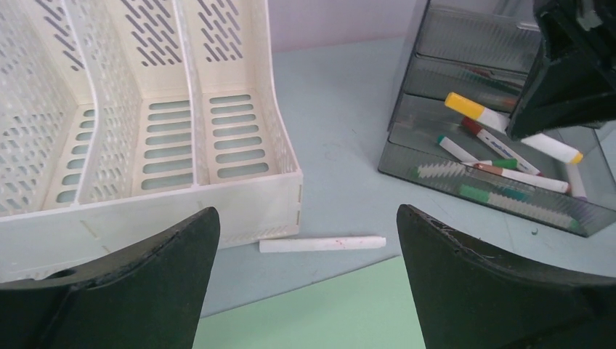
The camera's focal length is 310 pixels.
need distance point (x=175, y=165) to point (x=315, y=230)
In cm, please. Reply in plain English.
Around 17.4 cm, point to point.

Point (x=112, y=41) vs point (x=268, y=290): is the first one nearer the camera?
no

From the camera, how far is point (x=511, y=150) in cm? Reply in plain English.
39.4 cm from the camera.

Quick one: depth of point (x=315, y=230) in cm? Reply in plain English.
Point (x=315, y=230) sits about 31.9 cm away.

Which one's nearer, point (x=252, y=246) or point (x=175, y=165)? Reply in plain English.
point (x=252, y=246)

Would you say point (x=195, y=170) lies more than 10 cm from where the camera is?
yes

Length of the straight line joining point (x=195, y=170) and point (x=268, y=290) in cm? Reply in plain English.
approx 12.1 cm

